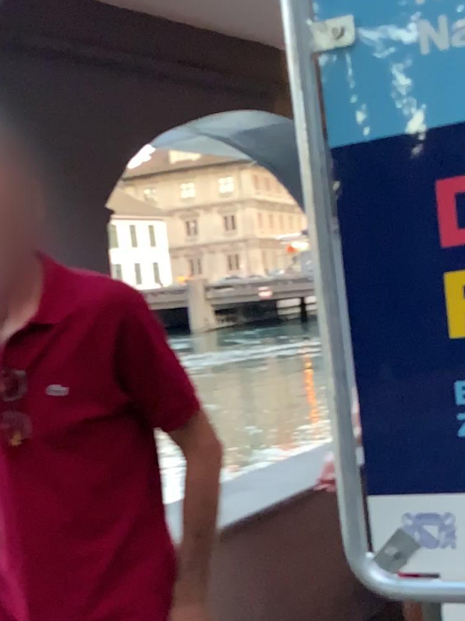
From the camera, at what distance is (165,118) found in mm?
3045

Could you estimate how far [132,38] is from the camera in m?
2.83

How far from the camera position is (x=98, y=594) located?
5.47ft

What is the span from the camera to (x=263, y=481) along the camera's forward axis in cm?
347

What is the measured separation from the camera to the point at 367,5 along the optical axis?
1087 mm

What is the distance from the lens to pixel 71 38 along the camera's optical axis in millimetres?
2621

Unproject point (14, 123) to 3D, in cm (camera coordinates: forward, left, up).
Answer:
(251, 53, 45)

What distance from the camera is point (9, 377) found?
1710 millimetres

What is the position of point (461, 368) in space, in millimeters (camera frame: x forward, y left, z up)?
(1068, -247, -62)

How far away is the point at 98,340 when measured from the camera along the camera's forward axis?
5.42ft

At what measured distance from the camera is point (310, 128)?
1.10m

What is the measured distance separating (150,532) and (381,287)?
777 mm

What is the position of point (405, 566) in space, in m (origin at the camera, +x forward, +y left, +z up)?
(1.09, -0.19, -0.29)
